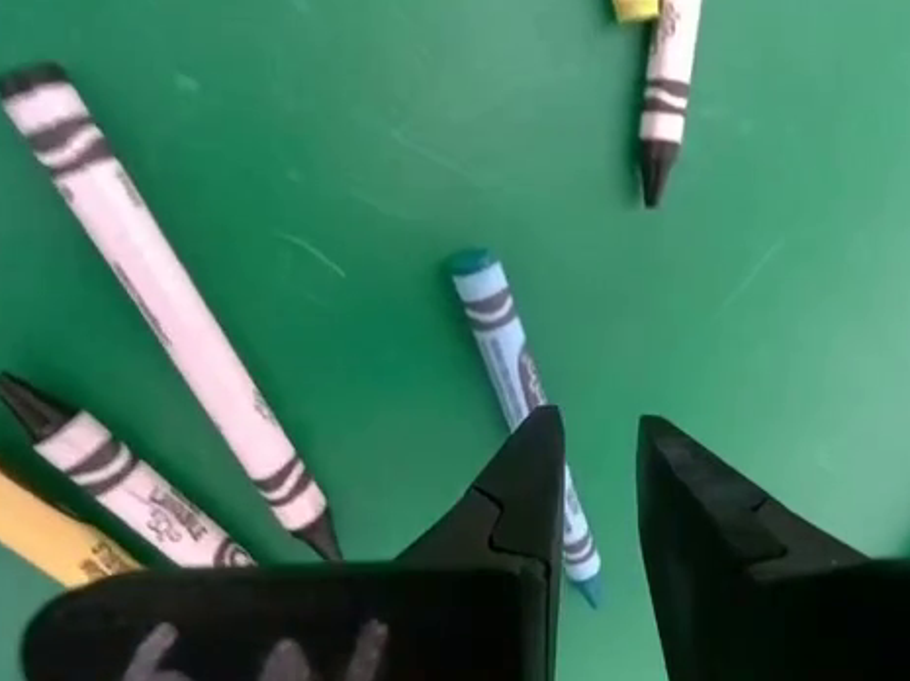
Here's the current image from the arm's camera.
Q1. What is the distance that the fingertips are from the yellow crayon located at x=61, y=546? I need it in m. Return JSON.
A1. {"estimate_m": 0.085}

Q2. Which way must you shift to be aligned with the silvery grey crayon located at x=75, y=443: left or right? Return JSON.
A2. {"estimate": "left"}

